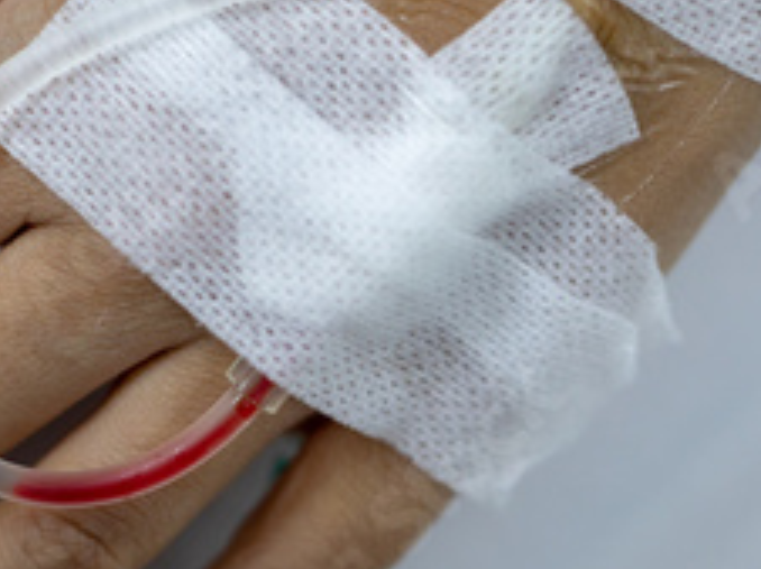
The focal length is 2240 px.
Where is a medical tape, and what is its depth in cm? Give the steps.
Pixel: (361, 196)
Edge pixels: (58, 15), (631, 358)
Apparent size = sqrt((631 - 58)^2 + (358 - 15)^2) = 668 px
Physical size ≈ 8.3 cm
Distance from the camera = focal length * physical size / apparent size = 2240 * 8.3 / 668 = 27.8 cm
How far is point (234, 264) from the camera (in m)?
0.279
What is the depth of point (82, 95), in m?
0.279
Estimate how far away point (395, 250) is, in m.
0.275
